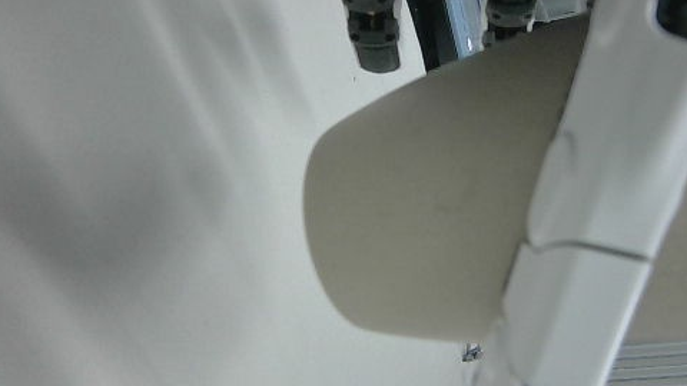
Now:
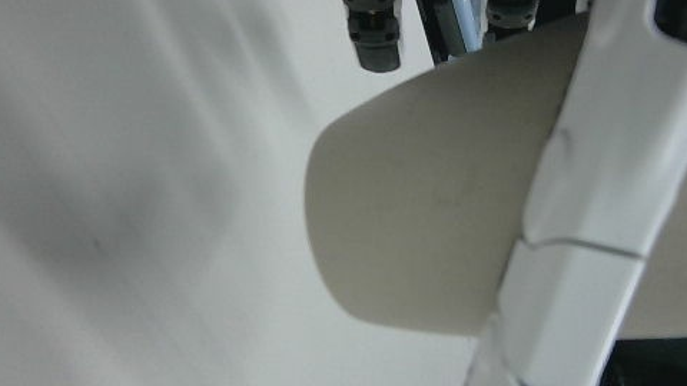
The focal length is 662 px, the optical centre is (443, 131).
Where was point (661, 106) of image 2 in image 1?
moved
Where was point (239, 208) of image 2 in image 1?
out of view
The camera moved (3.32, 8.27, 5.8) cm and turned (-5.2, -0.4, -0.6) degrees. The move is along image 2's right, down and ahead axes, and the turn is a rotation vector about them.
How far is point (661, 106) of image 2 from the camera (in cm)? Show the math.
Same point in image 1: it moved, so can't triangulate
Depth ≈ 7.8 cm
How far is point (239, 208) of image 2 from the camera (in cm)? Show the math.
Same point in image 1: out of view, so can't triangulate
Depth ≈ 26.3 cm
